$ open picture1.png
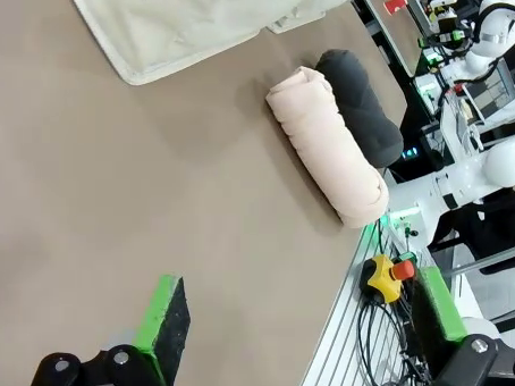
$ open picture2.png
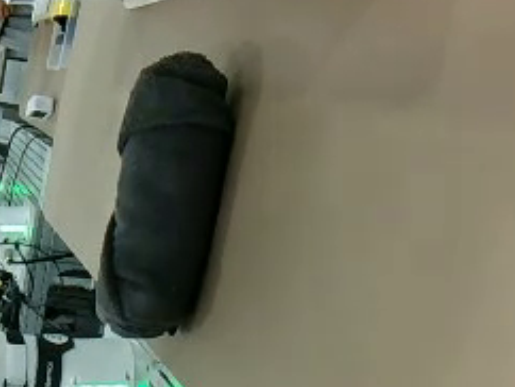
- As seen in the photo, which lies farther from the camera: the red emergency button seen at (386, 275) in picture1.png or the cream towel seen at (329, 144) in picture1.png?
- The red emergency button.
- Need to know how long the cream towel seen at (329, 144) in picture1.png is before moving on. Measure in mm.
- I'd guess 214 mm.
